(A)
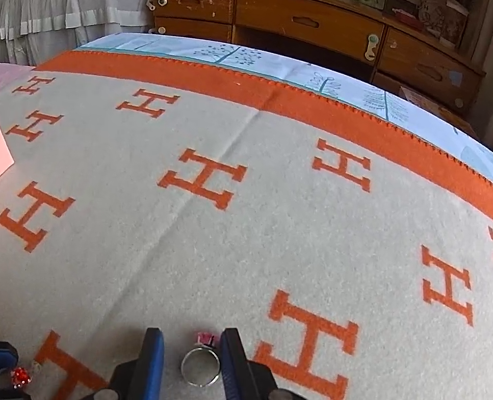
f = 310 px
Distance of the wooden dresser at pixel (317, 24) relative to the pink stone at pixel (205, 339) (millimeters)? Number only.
1017
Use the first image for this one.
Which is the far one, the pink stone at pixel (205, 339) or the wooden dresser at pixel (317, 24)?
wooden dresser
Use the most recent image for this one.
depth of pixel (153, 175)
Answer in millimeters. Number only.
191
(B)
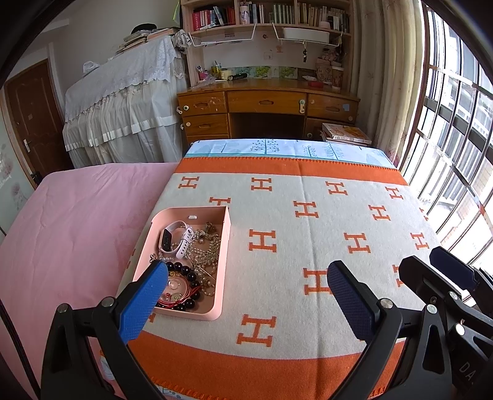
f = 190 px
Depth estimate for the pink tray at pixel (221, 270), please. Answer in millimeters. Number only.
251
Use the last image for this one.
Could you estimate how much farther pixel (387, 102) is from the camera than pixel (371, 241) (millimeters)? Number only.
284
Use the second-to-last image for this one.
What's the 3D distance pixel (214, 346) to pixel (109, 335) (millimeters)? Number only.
46
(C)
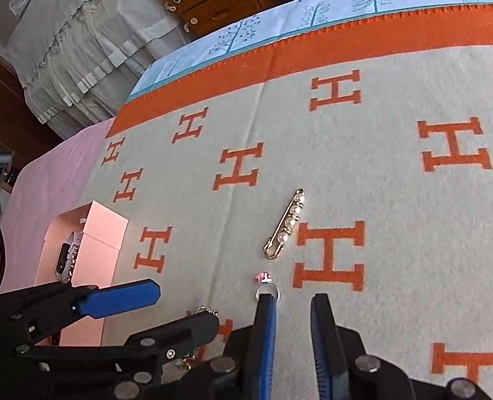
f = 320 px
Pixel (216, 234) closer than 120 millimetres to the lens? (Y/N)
N
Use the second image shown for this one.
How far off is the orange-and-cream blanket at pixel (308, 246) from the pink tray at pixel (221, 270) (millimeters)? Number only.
148
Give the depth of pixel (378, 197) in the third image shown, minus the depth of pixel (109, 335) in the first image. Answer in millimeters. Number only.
71
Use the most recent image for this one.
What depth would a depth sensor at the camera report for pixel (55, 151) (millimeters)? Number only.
1183
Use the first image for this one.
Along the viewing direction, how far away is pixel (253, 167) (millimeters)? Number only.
209
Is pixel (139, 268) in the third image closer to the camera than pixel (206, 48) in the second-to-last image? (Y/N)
Y
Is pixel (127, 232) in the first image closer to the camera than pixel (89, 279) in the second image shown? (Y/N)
Y
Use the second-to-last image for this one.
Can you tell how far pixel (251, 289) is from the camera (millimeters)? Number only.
259
